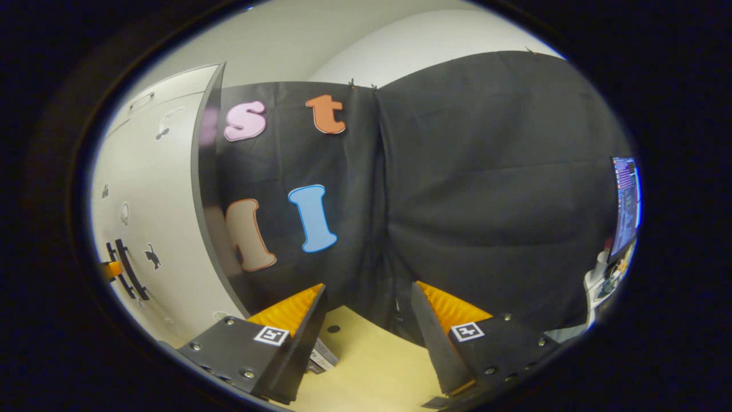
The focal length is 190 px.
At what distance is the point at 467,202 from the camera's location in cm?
63.0

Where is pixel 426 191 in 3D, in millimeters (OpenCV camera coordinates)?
(250, -91, 742)

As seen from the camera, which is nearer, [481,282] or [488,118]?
[488,118]

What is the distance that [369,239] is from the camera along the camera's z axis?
2.852 feet

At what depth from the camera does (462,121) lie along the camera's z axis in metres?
0.587

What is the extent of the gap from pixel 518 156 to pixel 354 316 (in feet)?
3.257

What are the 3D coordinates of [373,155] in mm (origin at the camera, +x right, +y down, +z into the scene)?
(29, -297, 846)

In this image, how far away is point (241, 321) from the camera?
64 mm

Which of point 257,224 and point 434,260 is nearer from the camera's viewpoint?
point 257,224

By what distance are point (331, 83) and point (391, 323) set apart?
1.764 metres

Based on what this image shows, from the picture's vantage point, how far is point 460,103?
57.3cm

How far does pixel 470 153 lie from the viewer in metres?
0.591

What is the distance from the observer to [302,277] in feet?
2.283

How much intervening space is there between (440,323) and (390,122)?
96.2 cm

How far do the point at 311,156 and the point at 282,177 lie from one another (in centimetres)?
15.9

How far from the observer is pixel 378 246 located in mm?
915

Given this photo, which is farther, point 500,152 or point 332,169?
point 332,169
